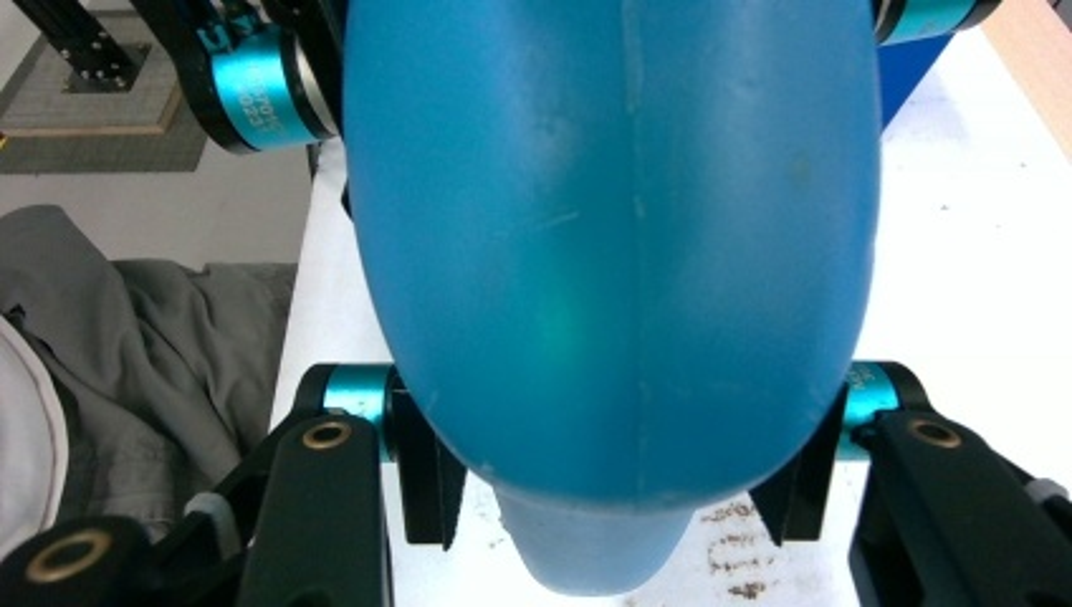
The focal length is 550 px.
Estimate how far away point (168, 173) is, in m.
1.22
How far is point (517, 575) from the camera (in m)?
0.26
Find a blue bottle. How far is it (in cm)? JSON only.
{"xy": [613, 153], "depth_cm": 4.7}
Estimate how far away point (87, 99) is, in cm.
130.1
